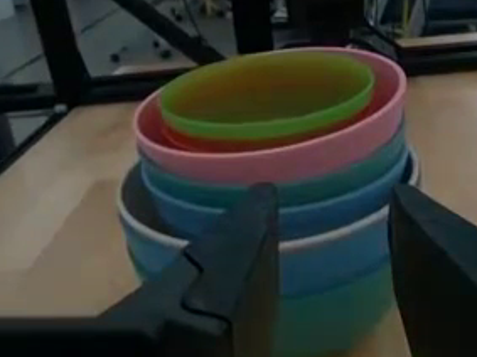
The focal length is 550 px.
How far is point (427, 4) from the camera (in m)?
2.269
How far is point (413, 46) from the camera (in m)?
0.794
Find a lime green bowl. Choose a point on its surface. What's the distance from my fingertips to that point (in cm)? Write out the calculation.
Where the fingertips would meet: pixel (327, 208), depth ≈ 10.9 cm
Lime green bowl: pixel (278, 95), depth ≈ 35.5 cm
Ahead = object depth - fingertip depth = 35.5 - 10.9 = 24.6 cm
Right of the fingertips ≈ -0.7 cm
Down from the fingertips ≈ -3.2 cm
Total distance = √(ahead² + right² + down²) = √(24.6² + (-0.7)² + (-3.2)²) = 24.8 cm
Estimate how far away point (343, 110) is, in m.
0.265
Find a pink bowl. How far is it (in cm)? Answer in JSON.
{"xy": [287, 164], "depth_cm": 24.0}
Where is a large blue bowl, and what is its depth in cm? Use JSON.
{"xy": [312, 219], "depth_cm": 24.9}
